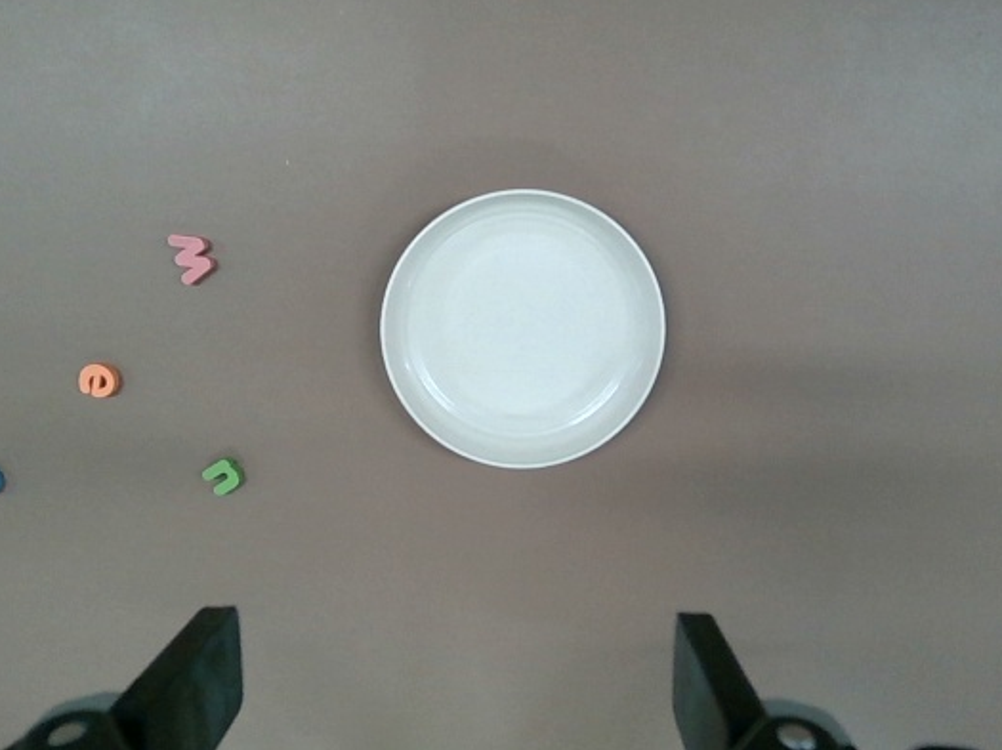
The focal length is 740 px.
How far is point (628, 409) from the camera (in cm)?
53.5
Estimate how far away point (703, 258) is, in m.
0.530
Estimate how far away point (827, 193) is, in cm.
52.1
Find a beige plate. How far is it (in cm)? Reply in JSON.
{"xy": [525, 329], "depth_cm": 53.6}
